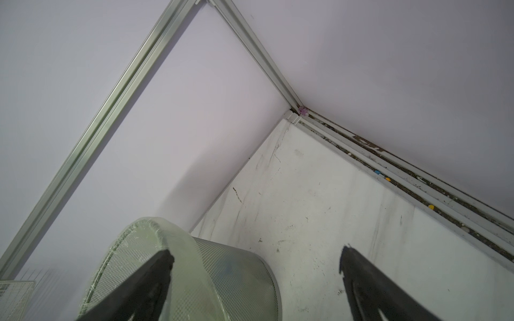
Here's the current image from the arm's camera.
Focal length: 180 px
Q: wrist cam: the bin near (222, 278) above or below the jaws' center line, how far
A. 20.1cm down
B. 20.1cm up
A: A
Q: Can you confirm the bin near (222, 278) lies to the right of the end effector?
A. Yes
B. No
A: B
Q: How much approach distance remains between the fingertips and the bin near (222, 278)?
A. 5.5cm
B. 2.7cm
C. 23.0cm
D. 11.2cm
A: D
